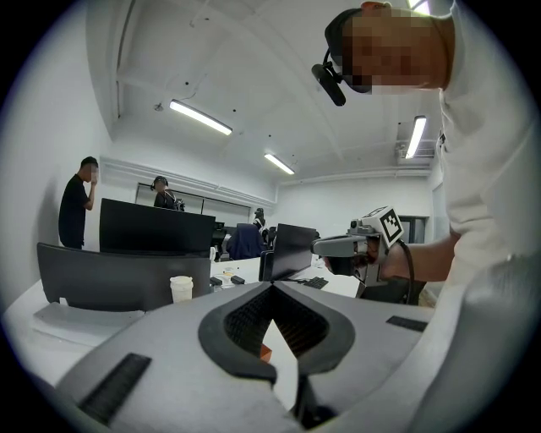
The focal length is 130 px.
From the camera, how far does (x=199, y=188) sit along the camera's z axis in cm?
306.9

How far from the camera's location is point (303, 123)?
2.498m

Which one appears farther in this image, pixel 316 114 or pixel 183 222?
pixel 316 114

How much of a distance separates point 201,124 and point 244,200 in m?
2.539

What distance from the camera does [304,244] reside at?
1.017m

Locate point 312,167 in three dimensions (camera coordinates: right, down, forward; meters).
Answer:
(1.487, -1.756, 4.280)

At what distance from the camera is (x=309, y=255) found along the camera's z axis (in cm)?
114.5

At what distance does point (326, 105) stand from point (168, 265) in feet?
10.420

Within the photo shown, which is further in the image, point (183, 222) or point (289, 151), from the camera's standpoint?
point (289, 151)

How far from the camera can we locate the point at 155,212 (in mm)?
512

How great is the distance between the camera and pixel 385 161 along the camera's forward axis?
276.0 centimetres

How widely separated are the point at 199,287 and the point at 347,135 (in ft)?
12.624

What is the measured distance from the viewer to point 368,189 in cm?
311.6

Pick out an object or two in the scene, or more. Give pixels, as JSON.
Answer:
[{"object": "orange box", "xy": [264, 348]}]

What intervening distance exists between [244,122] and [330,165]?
9.609ft

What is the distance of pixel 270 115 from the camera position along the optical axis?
2360mm

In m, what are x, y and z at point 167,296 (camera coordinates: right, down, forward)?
(-0.471, 0.369, 0.431)

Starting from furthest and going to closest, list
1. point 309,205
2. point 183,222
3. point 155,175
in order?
point 309,205
point 155,175
point 183,222
